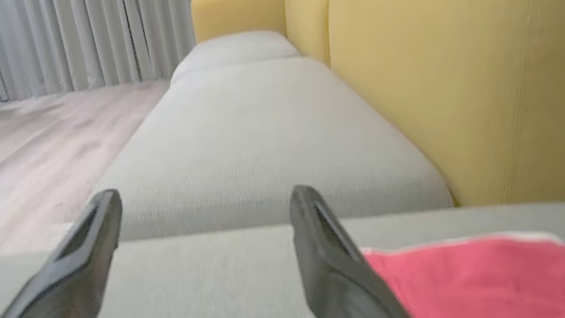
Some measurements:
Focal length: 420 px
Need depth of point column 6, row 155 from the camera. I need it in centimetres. Looks like 197.4 cm.
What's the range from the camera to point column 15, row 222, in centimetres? The depth is 127.0 cm.
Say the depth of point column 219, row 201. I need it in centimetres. It's about 59.6 cm away.
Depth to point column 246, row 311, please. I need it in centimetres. I'd estimate 31.6 cm.
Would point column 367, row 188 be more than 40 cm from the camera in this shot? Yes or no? yes
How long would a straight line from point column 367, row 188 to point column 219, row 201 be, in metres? Estimated: 0.206 m.
